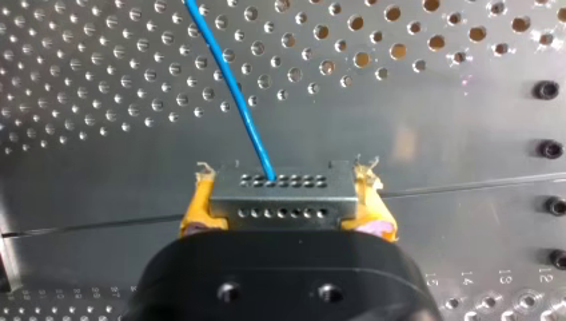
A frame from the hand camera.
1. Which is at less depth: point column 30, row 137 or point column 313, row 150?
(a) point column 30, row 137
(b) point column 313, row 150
b
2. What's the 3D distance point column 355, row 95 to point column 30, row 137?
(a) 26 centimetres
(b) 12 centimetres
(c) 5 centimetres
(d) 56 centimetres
a
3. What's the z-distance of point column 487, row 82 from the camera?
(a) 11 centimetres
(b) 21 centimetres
b
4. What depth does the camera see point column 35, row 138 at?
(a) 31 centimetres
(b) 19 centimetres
a
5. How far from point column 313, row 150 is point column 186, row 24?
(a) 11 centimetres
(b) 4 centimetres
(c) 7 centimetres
a
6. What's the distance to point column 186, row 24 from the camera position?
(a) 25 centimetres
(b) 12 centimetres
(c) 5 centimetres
a
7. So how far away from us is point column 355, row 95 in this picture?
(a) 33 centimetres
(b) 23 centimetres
b
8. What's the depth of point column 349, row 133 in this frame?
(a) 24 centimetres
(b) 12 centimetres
a
